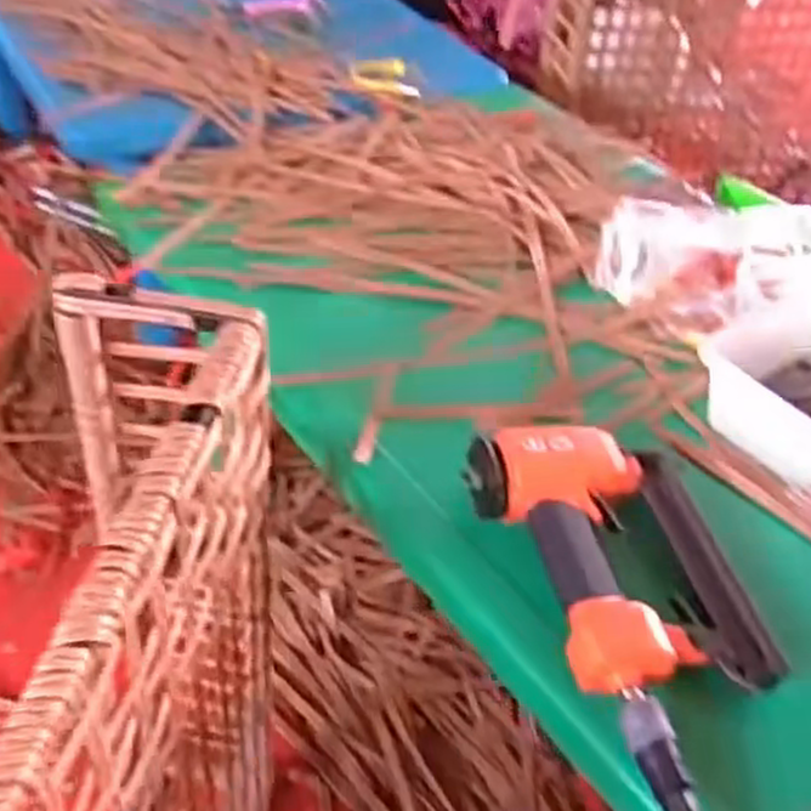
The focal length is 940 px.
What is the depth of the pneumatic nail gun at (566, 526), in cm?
63.7
